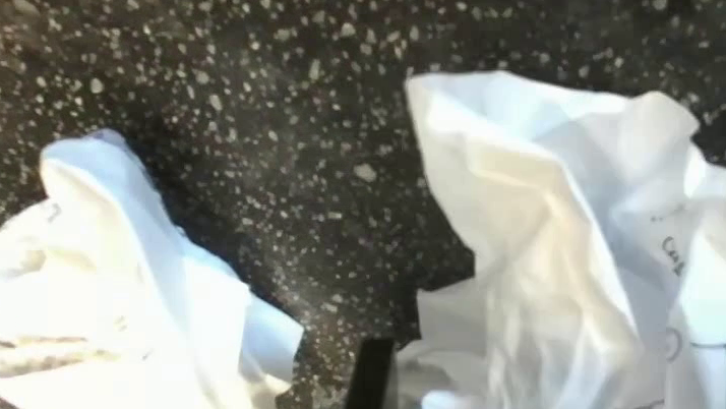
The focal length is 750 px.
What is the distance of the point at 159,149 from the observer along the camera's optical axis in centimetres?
20.2

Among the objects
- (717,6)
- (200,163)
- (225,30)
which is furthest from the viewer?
(200,163)

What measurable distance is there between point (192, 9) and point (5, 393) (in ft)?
0.350

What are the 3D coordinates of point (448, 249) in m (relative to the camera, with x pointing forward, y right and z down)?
(0.183, 0.021, 0.011)

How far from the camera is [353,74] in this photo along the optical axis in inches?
6.72

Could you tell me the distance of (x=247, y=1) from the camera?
17.2 centimetres

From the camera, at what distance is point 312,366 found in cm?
22.3

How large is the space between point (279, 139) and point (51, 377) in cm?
8.2

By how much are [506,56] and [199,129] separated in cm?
8.1

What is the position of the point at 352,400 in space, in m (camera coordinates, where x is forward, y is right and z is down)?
(0.128, -0.002, 0.034)

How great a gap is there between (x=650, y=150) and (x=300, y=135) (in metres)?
0.083

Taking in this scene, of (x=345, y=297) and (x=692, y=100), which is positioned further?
(x=345, y=297)

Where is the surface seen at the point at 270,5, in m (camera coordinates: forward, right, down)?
(0.170, -0.019, -0.043)

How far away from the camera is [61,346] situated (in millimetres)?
192

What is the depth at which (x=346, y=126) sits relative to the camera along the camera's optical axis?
178mm

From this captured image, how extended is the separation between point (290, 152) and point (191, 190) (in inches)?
1.35

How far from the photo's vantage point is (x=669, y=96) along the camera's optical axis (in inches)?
5.73

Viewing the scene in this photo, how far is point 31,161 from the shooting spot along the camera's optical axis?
22.1cm

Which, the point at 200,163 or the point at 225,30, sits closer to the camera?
the point at 225,30

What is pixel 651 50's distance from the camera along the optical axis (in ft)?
0.470

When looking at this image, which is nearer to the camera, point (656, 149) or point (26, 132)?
point (656, 149)

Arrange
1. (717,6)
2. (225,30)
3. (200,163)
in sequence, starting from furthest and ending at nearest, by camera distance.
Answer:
(200,163) → (225,30) → (717,6)

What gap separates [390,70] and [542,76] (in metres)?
0.033
